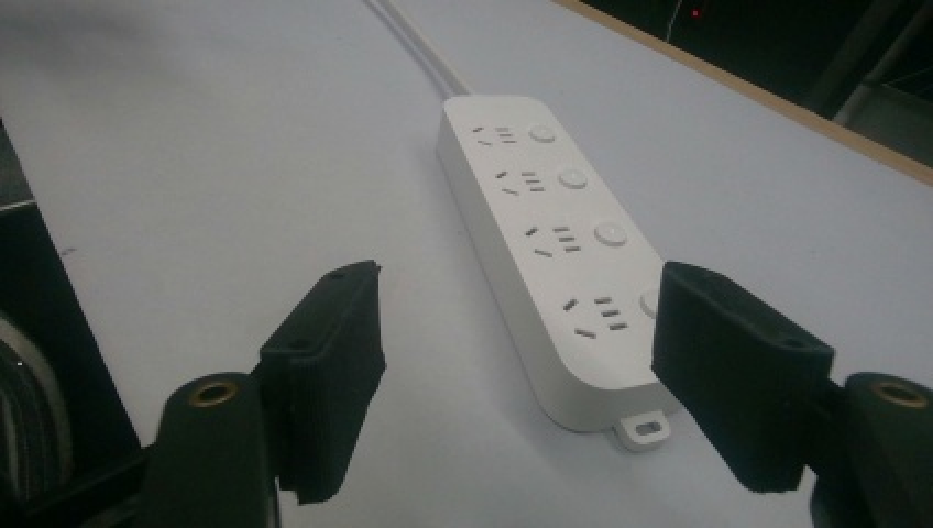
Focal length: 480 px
Q1. The power strip at (568, 258) — how wide is it in reality?
A1. 7.1 centimetres wide.

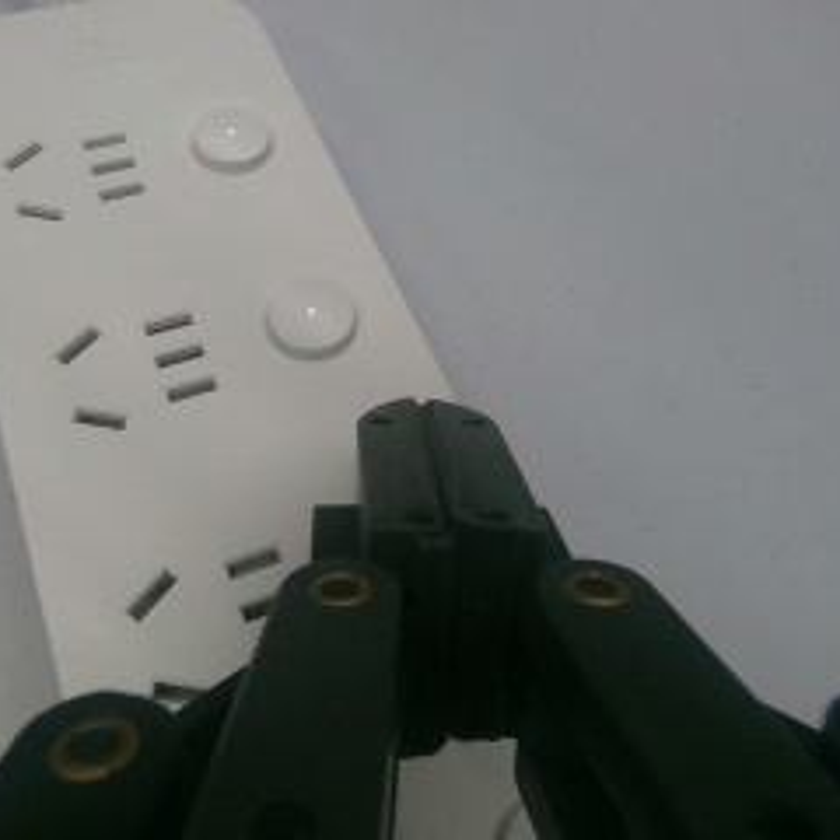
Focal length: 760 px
Q2. The round white button at (313, 309) — how wide is it in reality?
A2. 1.4 centimetres wide.

